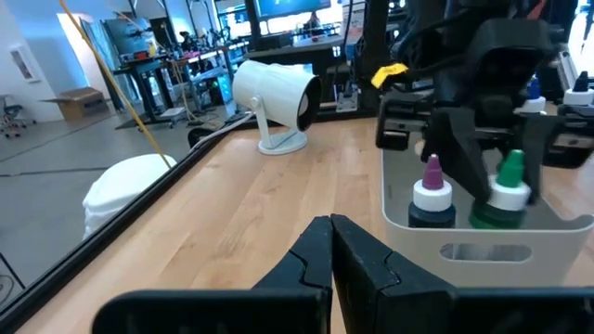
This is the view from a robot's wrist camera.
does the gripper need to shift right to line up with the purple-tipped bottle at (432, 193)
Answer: Yes.
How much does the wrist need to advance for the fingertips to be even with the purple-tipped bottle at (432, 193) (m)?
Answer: Approximately 0.116m.
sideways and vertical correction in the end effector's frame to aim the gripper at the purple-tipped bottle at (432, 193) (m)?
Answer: Right by 0.092m; down by 0.041m.
